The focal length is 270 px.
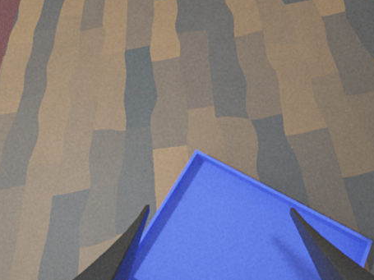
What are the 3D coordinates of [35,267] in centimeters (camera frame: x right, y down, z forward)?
(-15.9, 13.3, 28.6)

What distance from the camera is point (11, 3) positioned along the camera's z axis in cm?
157.1

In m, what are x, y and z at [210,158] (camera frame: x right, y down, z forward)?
(0.026, 0.020, 0.288)

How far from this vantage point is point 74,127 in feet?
1.159

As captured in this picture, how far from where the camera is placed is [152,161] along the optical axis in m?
0.316

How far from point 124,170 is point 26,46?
0.285m

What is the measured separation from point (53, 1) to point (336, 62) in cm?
46.8

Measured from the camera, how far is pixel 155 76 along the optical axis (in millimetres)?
370

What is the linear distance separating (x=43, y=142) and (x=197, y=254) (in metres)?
0.241

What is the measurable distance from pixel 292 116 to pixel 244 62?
99 millimetres

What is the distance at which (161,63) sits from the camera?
37.7cm

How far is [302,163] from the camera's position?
11.34 inches

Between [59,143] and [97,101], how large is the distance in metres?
0.074

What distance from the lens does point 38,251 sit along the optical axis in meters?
0.293

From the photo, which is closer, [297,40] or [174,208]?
[174,208]

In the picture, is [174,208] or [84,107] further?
[84,107]

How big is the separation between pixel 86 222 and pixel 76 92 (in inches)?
7.15

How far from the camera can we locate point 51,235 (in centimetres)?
29.8

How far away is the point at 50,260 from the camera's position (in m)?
0.287

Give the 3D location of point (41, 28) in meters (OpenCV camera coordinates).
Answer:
(-0.240, -0.185, 0.447)
